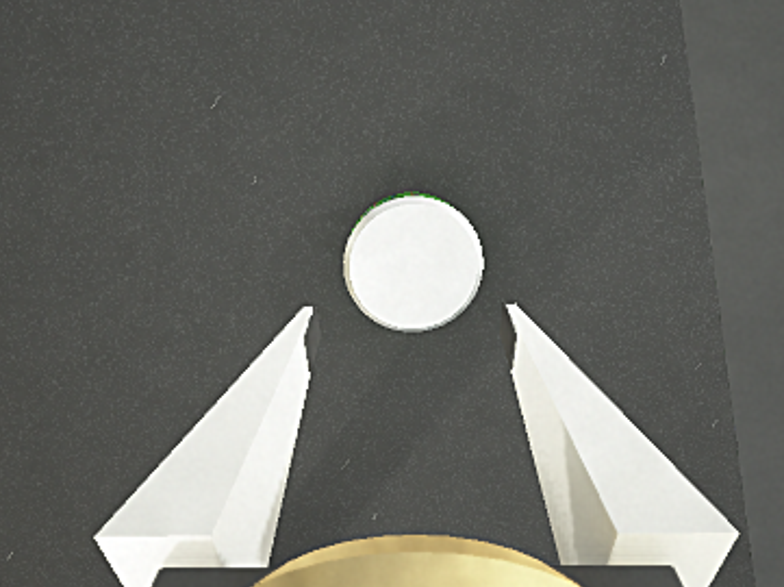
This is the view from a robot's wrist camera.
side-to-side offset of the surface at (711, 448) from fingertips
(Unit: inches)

Probably 9.3 inches to the right.

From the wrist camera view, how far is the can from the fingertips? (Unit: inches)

Around 3.8 inches to the can.

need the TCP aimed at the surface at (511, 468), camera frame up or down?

Down in the wrist-cam view.

